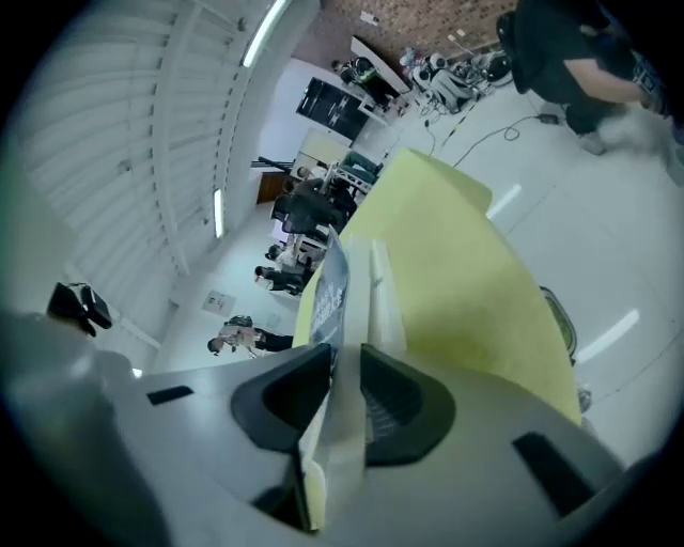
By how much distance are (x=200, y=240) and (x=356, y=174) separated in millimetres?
3731

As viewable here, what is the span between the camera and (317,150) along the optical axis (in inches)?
178.15

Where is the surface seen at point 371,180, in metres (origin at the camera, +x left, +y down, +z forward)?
(-0.414, -1.357, 2.256)

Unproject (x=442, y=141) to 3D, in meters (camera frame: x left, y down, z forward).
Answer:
(-0.939, -1.216, 1.156)

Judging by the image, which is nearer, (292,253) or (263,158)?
(292,253)

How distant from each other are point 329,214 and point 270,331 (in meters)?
2.716

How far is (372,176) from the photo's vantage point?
224.5 centimetres

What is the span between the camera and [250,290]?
3398 millimetres

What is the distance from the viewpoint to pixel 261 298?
3.408 metres

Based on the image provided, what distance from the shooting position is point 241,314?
2956mm

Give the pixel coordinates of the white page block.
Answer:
(383, 295)

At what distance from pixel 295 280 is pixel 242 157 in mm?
3112

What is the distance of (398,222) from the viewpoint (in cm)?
21.1

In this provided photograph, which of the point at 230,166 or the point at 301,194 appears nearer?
the point at 301,194

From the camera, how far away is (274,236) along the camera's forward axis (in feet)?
10.954

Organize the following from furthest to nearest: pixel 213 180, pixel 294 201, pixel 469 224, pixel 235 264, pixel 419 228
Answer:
1. pixel 235 264
2. pixel 213 180
3. pixel 294 201
4. pixel 419 228
5. pixel 469 224

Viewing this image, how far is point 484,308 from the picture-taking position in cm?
8.6

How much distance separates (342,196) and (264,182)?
4711mm
